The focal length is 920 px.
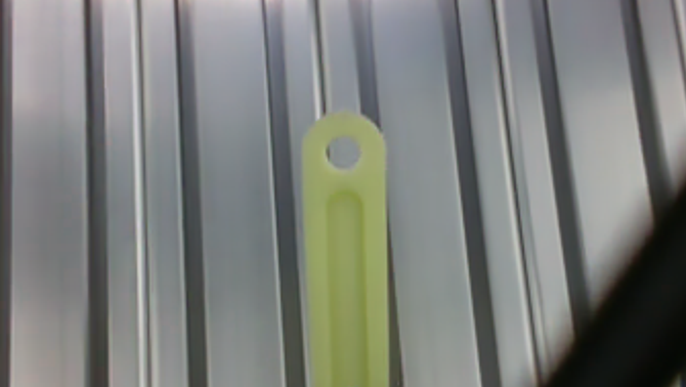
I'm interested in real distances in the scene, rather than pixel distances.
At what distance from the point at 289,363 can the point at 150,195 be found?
93 millimetres

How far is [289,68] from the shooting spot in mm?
408

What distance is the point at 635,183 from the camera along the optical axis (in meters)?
0.391

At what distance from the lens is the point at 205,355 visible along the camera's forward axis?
377mm

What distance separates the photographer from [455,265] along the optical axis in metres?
0.384

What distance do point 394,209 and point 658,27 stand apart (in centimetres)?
14.3

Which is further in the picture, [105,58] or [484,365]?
[105,58]

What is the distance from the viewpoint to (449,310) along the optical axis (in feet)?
1.246

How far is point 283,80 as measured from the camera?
0.407 meters

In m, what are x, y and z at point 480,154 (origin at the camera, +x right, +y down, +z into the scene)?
(0.059, -0.017, 0.397)

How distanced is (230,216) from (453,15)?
133mm

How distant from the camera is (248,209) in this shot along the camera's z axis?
393 millimetres

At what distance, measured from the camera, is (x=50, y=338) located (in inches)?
14.97

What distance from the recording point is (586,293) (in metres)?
0.381

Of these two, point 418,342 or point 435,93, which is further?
point 435,93

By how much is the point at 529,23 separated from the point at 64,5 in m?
0.207

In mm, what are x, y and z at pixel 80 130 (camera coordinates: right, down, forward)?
(-113, -27, 402)

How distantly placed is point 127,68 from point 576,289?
0.706 ft

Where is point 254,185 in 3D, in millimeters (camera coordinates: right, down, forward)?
(-38, -3, 395)
